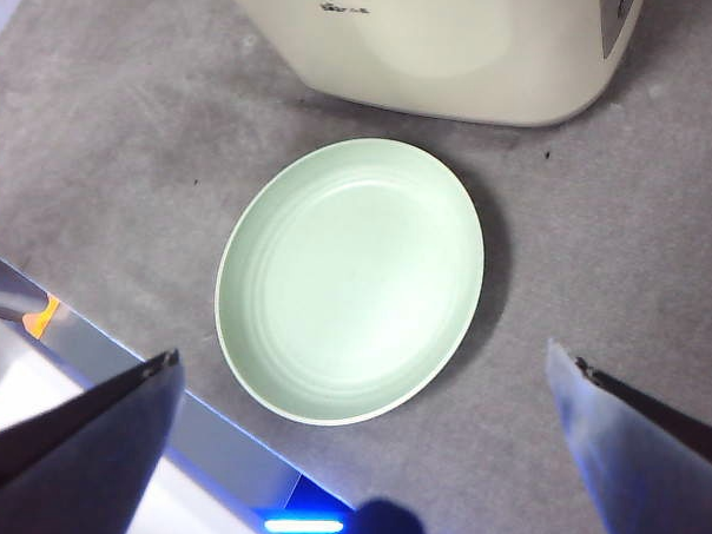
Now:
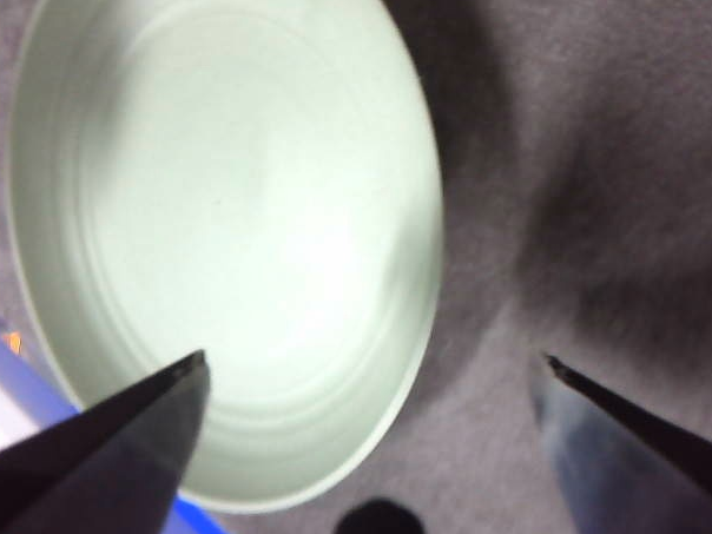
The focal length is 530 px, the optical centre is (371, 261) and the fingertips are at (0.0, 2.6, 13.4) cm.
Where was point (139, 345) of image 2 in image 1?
[276, 354]
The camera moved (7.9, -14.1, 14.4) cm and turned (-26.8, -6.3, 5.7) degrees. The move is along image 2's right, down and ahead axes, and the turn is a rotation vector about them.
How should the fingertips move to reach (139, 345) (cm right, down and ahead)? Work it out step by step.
Match in image 1: (276, 354)
Lens distortion: small
With the camera's turn undone = (276, 354) rotated by (26.8, 6.3, -5.7) degrees = (332, 107)
Parallax in y = 107 - 345 = -238 px
Pixels from centre = 107 - 261 = -154 px
Depth = (focal length * move down - pixels from centre * move ahead) / parallax = (530 * (-14.1) - (-154) * 14.4) / (-238) = (-7473 - (-2217.6)) / (-238) = -5255.4 / (-238) = 22.1 cm
Right of the camera = (x - centre x) * depth / focal length = (139 - 371) * 22.1 / 530 = -9.7 cm
Down from the camera = (y - centre y) * depth / focal length = (345 - 261) * 22.1 / 530 = 3.5 cm
Offset = (right, down, depth) - fingertips = (-9.7, 3.5, 22.1) - (0.0, 2.6, 13.4) = (-9.7, 0.9, 8.7) cm
Between the fingers? no
